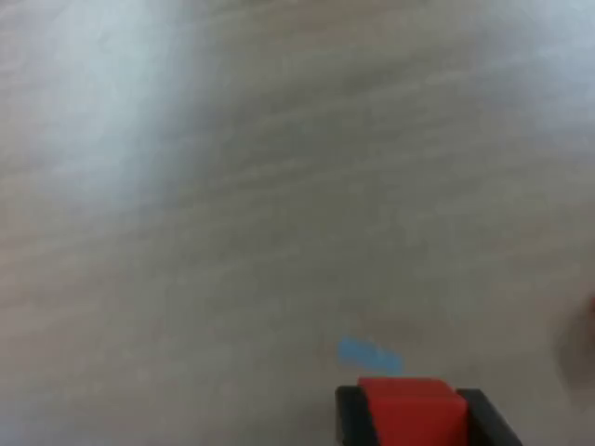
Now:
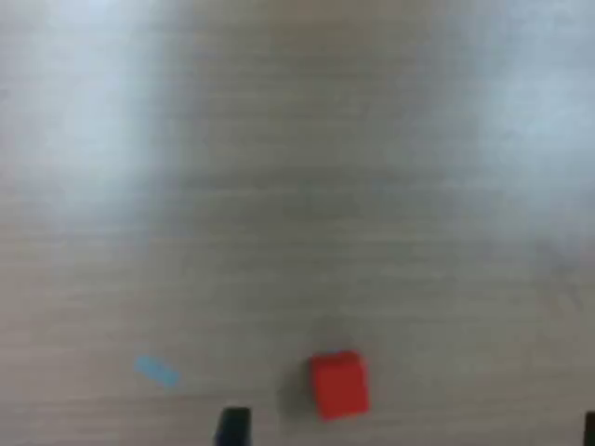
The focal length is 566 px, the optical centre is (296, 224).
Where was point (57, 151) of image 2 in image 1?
[154, 82]
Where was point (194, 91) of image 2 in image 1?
out of view
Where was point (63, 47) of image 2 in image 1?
out of view
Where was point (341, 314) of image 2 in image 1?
out of view
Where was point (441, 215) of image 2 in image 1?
out of view
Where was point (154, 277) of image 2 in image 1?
[330, 237]
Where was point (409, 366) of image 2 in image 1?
out of view
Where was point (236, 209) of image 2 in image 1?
[429, 112]
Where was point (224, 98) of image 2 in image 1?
out of view
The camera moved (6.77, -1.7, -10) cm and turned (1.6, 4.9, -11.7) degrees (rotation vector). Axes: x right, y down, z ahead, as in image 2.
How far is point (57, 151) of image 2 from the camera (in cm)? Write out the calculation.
In image 1: (154, 82)
Lens distortion: small
With the camera's turn undone = (154, 82) rotated by (-1.6, -4.9, 11.7) degrees = (134, 64)
Parallax in y = 64 − 151 = -87 px
Pixels from centre = 64 − 224 = -160 px
Depth = (focal length × move down − pixels from centre × move ahead) / parallax = (566 × (-1.7) − (-160) × (-10)) / (-87) = (-962.2 − 1600) / (-87) = -2562.2 / (-87) = 29.5 cm
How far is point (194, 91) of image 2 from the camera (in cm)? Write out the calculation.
In image 1: out of view, so can't triangulate
Estimated depth ≈ 30.2 cm
